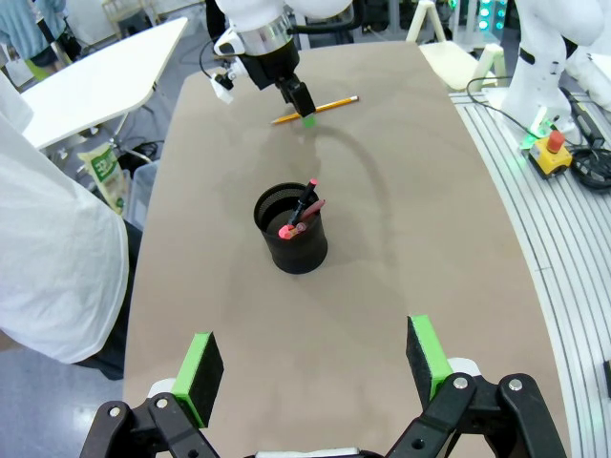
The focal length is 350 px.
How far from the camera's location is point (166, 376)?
0.427 m

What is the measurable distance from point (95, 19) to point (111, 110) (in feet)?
12.716

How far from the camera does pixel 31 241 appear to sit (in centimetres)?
43.6

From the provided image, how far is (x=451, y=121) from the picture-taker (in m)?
0.598

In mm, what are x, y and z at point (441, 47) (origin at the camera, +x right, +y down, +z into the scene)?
(498, -712, 1093)

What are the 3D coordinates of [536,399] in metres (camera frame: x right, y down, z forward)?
(0.067, 0.048, 0.079)

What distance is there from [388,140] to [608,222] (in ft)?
1.845

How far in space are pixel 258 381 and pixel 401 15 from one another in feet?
9.013

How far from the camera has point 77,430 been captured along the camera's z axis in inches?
48.61

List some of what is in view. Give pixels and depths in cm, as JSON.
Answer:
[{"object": "holder", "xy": [293, 230], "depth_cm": 38.4}]

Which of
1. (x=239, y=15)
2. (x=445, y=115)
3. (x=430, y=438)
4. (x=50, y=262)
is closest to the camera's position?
(x=430, y=438)

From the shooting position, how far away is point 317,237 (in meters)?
0.434

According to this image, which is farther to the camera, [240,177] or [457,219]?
[240,177]

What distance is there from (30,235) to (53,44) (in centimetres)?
151.1

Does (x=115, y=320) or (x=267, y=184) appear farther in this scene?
(x=115, y=320)

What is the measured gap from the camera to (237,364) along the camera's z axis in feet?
1.402

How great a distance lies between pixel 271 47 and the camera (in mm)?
474

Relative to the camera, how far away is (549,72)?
56.6 cm
